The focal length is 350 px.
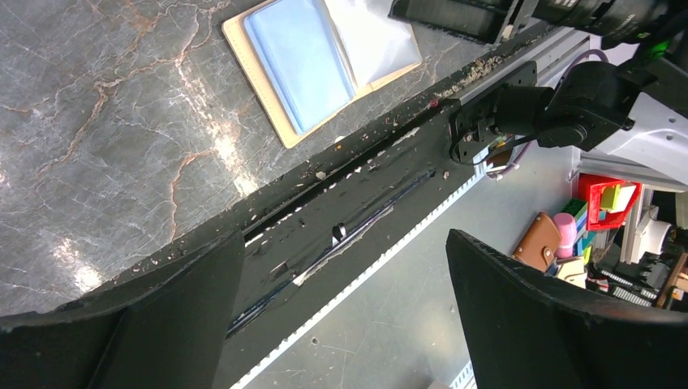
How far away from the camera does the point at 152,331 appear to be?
0.260 feet

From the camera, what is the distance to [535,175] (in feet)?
2.02

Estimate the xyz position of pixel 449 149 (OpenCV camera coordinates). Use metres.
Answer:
(0.124, -0.058, 0.437)

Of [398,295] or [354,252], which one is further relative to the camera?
[398,295]

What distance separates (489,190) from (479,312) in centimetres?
44.9

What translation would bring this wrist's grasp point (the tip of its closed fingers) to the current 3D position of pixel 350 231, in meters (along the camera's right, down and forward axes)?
(0.002, 0.018, 0.217)

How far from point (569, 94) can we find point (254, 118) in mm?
326

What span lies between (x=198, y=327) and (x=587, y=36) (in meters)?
0.76

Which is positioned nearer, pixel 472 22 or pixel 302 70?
pixel 472 22

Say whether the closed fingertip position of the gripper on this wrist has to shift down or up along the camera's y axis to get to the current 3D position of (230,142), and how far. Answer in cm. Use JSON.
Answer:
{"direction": "up", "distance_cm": 5.9}

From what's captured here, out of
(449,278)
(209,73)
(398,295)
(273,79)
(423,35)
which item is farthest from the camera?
(449,278)

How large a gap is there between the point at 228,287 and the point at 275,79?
7.27 inches

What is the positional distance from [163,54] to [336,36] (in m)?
0.13

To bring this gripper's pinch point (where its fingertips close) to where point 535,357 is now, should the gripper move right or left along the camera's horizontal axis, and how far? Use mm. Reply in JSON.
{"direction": "right", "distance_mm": 45}

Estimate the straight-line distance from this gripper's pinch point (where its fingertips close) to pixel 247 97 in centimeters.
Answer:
16.7

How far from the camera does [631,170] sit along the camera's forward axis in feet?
2.20

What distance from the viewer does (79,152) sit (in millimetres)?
209

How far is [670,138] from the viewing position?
341 millimetres

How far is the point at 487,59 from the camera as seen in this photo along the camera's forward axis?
1.512 ft

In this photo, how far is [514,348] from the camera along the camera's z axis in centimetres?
8.9

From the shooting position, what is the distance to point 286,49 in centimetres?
26.4

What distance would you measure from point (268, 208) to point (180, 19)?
155mm

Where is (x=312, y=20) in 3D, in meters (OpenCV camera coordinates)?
(-0.029, -0.136, 0.272)

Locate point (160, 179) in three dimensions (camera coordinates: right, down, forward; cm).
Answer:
(-13.1, -1.2, 24.1)

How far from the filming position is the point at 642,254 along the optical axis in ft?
3.94

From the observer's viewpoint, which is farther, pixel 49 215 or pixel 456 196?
pixel 456 196

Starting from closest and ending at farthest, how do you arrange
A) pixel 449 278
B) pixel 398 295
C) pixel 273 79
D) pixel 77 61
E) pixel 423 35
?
1. pixel 77 61
2. pixel 273 79
3. pixel 423 35
4. pixel 398 295
5. pixel 449 278
